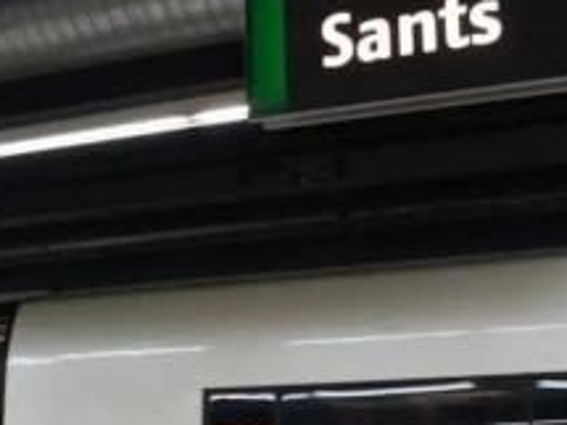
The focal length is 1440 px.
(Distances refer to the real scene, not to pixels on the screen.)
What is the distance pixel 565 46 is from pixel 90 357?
4.29m

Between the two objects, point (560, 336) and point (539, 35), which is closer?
point (539, 35)

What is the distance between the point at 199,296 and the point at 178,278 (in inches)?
7.8

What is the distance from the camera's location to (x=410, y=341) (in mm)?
7080

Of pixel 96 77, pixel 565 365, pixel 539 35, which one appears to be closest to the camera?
pixel 539 35

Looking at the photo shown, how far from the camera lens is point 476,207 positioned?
31.2ft

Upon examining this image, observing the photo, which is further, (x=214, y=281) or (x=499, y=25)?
(x=214, y=281)

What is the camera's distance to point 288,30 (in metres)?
4.34

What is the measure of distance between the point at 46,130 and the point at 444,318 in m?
2.11

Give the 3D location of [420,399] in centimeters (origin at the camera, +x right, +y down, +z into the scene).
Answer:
(65, 89, 700)

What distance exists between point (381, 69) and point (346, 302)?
321 centimetres

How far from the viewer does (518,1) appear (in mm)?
4071

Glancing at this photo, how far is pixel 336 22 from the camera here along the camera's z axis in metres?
4.28

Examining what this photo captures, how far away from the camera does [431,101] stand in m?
4.11

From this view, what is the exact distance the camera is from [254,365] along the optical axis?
735cm

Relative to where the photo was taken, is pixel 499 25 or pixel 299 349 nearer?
pixel 499 25

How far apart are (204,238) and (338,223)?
1.72 meters

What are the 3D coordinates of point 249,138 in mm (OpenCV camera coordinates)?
(-237, -501, 9880)

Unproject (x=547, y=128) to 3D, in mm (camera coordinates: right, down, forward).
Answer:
(1722, -552, 9930)

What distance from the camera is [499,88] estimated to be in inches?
159

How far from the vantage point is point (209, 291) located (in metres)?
7.62

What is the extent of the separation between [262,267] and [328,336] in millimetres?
591

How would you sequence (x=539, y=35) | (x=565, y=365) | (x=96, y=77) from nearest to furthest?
1. (x=539, y=35)
2. (x=565, y=365)
3. (x=96, y=77)
